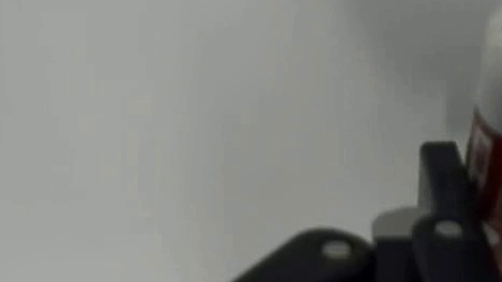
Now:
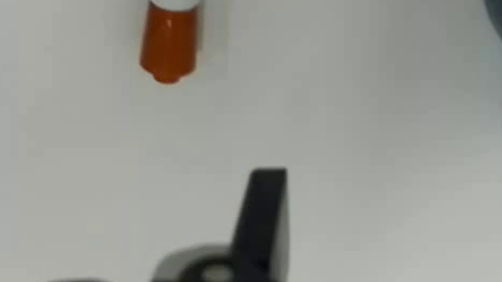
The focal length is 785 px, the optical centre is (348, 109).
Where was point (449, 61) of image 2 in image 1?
out of view
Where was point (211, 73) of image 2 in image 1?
out of view
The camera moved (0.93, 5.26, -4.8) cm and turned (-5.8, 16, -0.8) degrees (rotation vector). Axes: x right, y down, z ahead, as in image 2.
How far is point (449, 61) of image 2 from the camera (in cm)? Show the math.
Match in image 1: out of view, so can't triangulate
Depth ≈ 30.3 cm
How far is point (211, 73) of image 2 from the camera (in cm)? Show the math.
Match in image 1: out of view, so can't triangulate
Depth ≈ 28.3 cm
